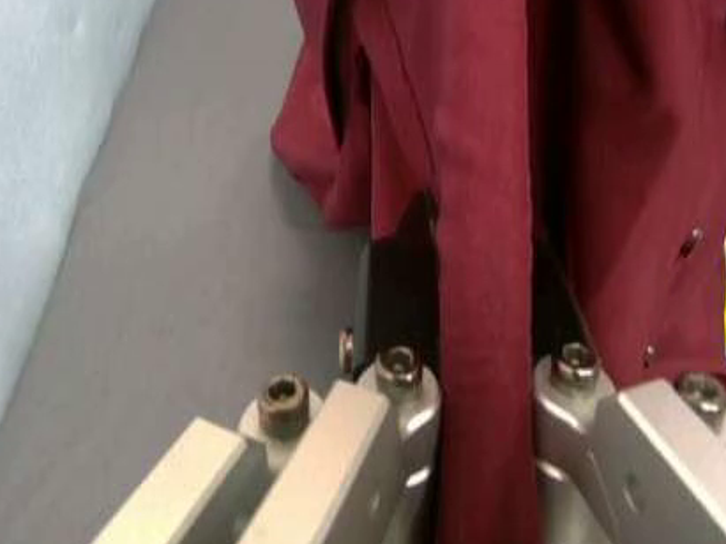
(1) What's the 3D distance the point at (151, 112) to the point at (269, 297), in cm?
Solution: ~20.6 centimetres
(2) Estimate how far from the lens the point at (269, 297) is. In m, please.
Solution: About 0.503 metres from the camera.
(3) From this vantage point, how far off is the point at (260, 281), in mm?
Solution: Looks like 509 millimetres.
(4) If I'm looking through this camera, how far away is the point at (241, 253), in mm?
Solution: The point at (241, 253) sits about 519 millimetres away.
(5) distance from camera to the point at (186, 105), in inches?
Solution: I'd estimate 22.9 inches.
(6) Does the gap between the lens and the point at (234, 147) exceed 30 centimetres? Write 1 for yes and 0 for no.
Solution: 1
